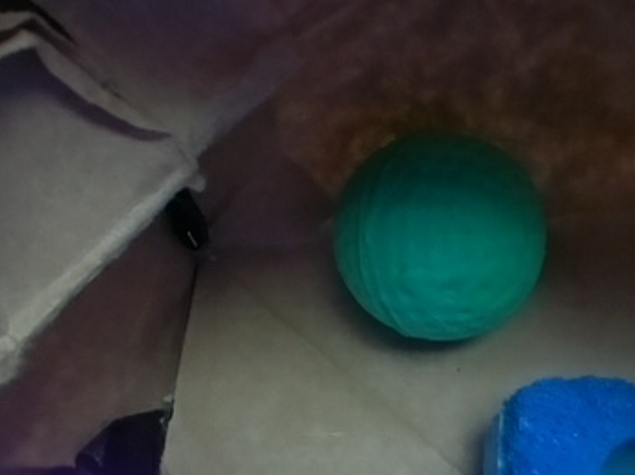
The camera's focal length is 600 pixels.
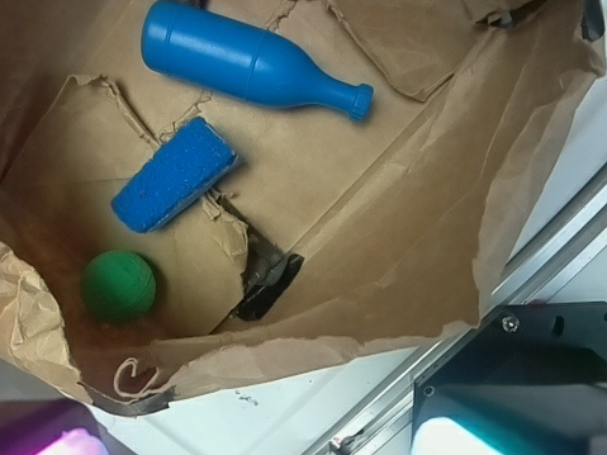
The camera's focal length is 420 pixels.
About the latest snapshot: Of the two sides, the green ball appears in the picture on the left.
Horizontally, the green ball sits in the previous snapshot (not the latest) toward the right.
